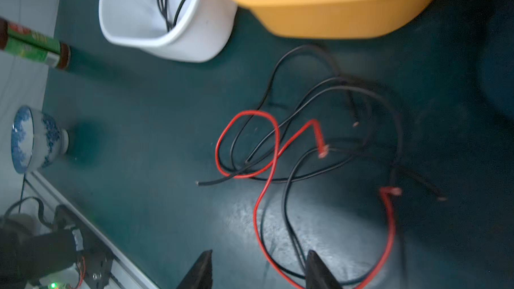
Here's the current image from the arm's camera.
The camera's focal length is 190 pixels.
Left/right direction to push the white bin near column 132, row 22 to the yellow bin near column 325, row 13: right.
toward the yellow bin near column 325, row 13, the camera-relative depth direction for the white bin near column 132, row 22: closer
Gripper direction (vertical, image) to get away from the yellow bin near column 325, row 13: down.
